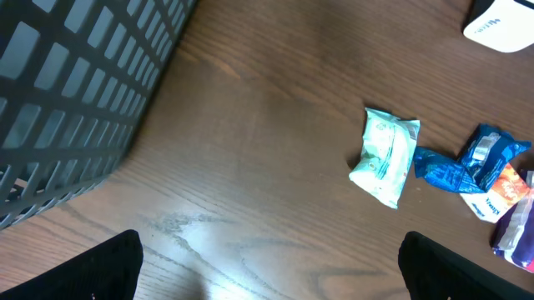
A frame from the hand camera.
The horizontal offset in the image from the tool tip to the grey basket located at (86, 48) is 11.9 centimetres left.
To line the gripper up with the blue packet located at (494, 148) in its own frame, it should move 29.9 centimetres right and 8.2 centimetres down.
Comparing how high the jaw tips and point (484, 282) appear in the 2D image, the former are higher.
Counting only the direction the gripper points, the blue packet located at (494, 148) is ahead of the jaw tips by 25.0 centimetres.
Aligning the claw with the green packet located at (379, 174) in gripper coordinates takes 14.0 centimetres right and 10.6 centimetres down.
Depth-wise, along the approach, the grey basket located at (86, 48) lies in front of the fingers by 11.6 centimetres.
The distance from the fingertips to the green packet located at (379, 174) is 28.5 centimetres.
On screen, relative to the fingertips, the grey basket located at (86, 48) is higher.
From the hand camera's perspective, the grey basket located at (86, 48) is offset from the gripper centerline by 5.5 centimetres up.
